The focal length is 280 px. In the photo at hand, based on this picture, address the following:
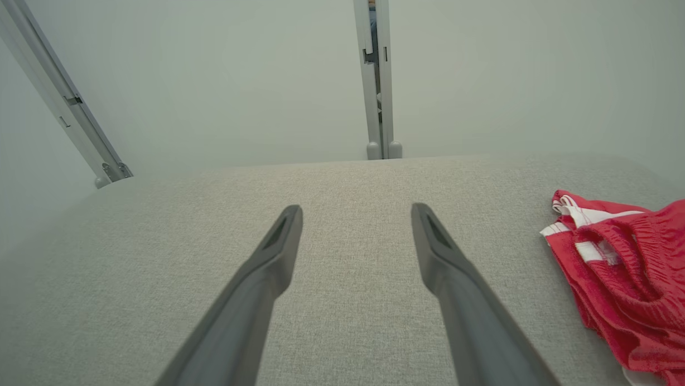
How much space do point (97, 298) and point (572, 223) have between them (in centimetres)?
53.4

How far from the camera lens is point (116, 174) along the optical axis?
3.488 ft

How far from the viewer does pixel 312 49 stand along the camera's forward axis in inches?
28.71

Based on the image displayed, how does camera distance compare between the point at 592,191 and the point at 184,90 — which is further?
the point at 184,90

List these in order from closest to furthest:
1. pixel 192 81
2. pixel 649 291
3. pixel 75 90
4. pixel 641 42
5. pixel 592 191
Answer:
pixel 649 291 < pixel 592 191 < pixel 641 42 < pixel 192 81 < pixel 75 90

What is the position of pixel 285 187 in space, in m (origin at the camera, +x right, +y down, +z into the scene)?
(-0.093, -0.009, 0.449)

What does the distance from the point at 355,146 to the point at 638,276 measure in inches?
28.70

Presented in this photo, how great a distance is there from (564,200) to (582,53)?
566 millimetres

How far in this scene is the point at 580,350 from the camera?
203mm

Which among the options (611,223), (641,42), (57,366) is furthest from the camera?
(641,42)

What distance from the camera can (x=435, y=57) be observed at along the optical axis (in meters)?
0.685

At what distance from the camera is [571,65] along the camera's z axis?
0.630 metres

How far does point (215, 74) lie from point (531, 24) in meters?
0.842

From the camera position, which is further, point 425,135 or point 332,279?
point 425,135

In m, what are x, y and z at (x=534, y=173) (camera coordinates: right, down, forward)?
(0.283, -0.029, 0.398)

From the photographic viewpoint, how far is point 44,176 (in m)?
0.780

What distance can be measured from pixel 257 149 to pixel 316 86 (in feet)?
1.023

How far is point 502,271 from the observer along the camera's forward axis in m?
0.266

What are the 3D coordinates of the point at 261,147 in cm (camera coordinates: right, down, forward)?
(-27.3, -15.4, 93.2)

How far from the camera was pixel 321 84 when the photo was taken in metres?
0.779

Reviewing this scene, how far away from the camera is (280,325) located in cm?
25.6

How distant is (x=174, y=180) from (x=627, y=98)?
1.068 m

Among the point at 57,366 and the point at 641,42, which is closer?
the point at 57,366
